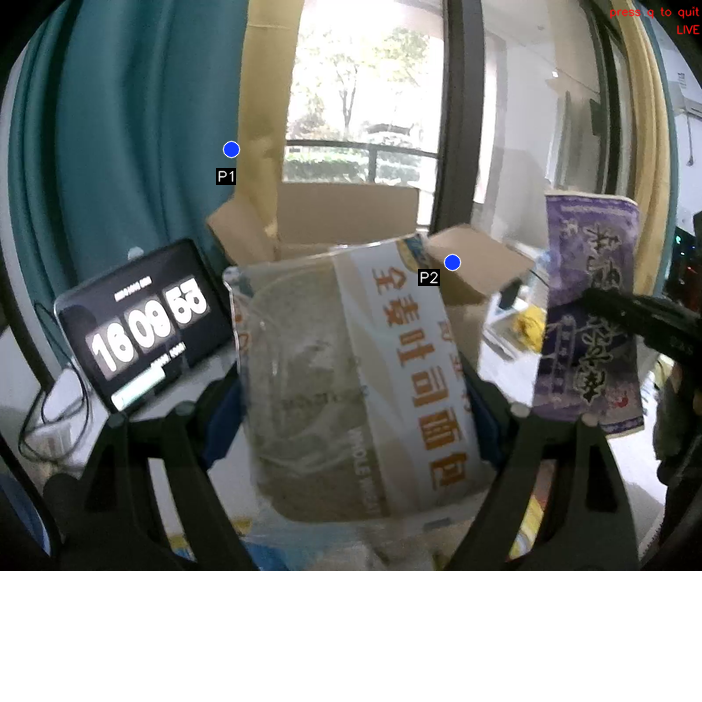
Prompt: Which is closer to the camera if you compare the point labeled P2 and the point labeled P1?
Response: the point labeled P1

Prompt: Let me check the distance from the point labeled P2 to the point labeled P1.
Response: 38.0 cm

